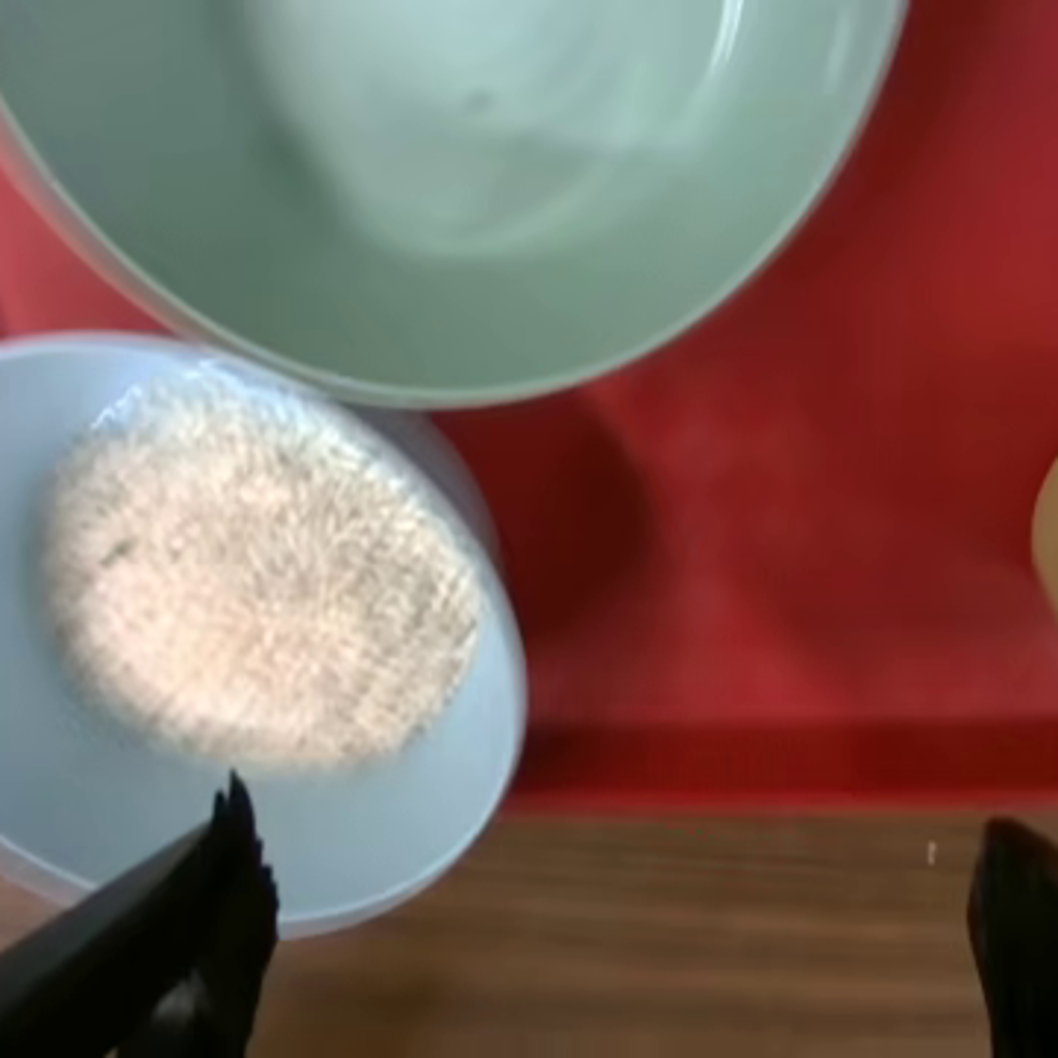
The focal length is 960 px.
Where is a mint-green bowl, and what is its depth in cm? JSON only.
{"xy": [545, 189], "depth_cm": 16.9}
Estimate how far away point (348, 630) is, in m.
0.193
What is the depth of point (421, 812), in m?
0.185
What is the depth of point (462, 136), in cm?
16.4
